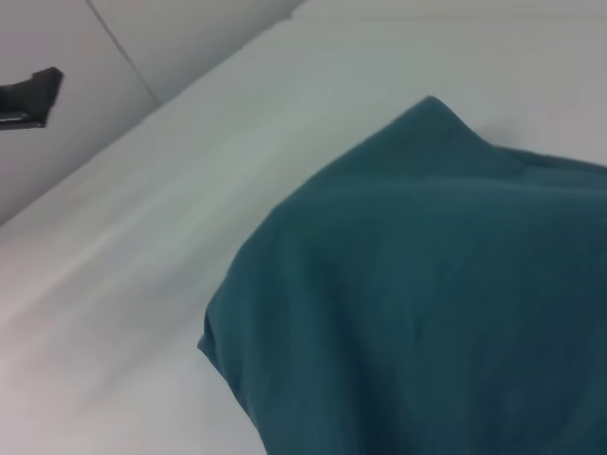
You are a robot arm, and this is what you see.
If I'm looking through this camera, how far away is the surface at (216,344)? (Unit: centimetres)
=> Approximately 32.2 cm.
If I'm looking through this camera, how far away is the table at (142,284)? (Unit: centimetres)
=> Approximately 44.7 cm.
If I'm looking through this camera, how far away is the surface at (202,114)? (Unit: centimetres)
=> Approximately 68.1 cm.
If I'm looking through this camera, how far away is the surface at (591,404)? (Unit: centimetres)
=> Approximately 21.0 cm.
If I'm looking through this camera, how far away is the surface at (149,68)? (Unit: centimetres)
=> Approximately 80.7 cm.
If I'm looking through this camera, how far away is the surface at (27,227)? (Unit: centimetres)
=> Approximately 67.0 cm.
